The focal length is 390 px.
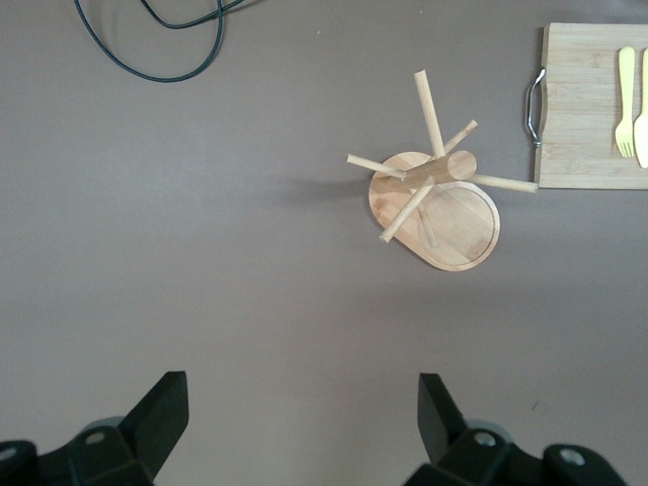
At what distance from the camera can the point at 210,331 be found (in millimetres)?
623

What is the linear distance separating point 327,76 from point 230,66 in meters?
0.15

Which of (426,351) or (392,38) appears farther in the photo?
(426,351)

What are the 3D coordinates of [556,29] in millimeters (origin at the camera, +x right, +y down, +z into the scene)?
(337, -320, 572)

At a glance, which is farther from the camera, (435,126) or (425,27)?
(425,27)

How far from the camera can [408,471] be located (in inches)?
25.74

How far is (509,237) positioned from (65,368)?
739 mm

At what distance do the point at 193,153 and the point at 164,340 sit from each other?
11.76 inches

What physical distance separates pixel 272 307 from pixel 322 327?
8.5 centimetres

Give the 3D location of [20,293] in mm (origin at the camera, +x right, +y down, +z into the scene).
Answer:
(-482, 72, 611)

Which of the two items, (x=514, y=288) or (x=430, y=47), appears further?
(x=514, y=288)

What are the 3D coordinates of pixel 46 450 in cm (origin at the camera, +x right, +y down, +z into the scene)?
(-46.0, 33.2, 63.8)

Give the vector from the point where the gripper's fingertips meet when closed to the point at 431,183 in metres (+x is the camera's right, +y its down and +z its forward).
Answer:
(0.108, -0.122, 0.202)

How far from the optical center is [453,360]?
0.64 m

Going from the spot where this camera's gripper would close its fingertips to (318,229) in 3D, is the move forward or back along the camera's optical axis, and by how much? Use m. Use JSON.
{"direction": "forward", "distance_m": 0.446}

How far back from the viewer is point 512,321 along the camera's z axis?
0.63m

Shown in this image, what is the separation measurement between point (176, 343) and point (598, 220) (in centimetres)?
70.0

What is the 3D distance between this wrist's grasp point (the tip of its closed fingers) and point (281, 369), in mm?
490

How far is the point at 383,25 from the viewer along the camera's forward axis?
0.58 meters

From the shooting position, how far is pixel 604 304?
63.1cm

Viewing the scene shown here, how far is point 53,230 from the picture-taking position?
60.2 centimetres

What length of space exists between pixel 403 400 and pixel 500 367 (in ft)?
0.55

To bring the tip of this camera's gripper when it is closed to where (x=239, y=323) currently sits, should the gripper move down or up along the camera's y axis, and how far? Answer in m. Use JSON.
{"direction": "down", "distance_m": 0.059}

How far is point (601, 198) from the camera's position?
0.61 metres

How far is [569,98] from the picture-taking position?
22.88 inches
